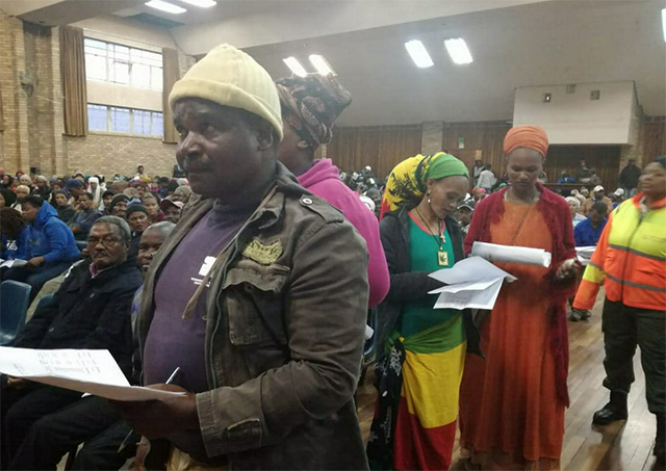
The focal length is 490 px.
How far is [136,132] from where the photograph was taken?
15008 millimetres

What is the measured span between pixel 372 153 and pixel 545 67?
746 centimetres

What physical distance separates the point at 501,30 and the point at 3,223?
10456 millimetres

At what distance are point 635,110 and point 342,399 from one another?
15023 millimetres

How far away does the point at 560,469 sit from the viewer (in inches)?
94.8

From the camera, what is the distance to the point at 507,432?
2281 millimetres

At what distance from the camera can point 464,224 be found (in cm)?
518

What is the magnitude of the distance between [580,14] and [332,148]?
10867 mm

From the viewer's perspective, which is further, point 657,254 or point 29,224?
point 29,224

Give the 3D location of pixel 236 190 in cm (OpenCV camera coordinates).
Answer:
(-19, -9, 96)

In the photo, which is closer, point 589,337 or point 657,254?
point 657,254

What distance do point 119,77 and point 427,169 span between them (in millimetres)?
14675

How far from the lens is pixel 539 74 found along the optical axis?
12562 millimetres

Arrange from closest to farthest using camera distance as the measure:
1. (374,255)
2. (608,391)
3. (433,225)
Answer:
(374,255), (433,225), (608,391)

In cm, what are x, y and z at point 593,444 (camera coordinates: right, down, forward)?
(146, 117, 272)

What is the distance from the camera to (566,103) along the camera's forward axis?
13086mm

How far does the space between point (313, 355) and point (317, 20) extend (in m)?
10.7

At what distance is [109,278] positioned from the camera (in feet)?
7.33

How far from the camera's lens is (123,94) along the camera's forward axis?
566 inches

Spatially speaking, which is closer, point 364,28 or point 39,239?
point 39,239

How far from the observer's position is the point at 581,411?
313cm

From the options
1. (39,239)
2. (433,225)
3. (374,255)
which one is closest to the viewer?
(374,255)

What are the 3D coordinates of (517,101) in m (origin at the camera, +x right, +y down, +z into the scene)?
(5.17, -3.76, 13.61)
